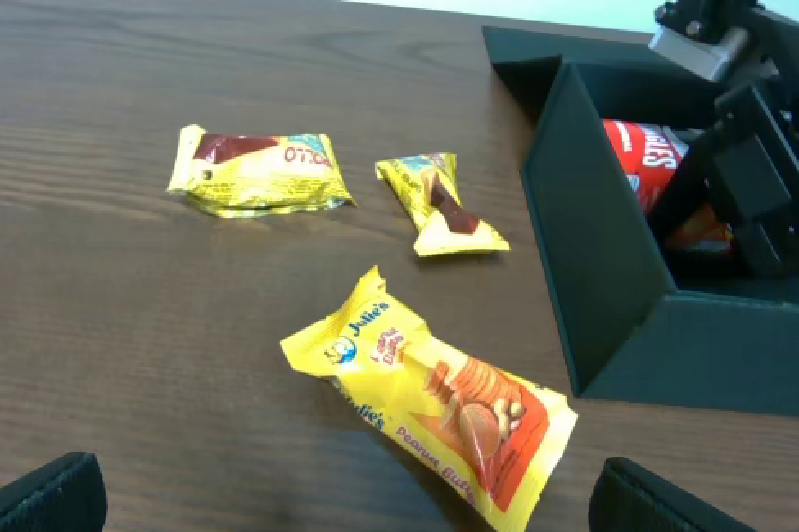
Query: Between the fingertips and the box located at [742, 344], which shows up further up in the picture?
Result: the box located at [742, 344]
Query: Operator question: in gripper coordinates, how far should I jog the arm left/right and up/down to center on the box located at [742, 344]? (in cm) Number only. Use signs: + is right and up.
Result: [+16.1, -3.9]
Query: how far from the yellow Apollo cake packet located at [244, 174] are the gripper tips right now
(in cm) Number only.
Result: 23.4
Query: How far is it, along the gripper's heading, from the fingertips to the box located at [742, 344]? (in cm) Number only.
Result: 11.1
